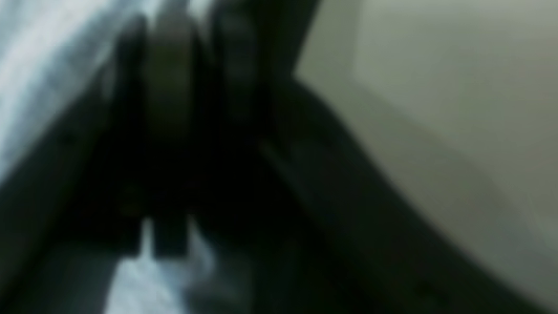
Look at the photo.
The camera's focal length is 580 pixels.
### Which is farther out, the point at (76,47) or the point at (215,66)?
The point at (76,47).

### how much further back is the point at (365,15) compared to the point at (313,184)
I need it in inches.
1.3in.

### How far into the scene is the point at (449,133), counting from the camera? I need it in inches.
4.0in.

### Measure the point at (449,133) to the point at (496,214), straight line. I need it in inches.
0.6in.

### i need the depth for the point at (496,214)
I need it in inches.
3.9in.

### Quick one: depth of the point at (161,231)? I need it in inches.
3.9in.

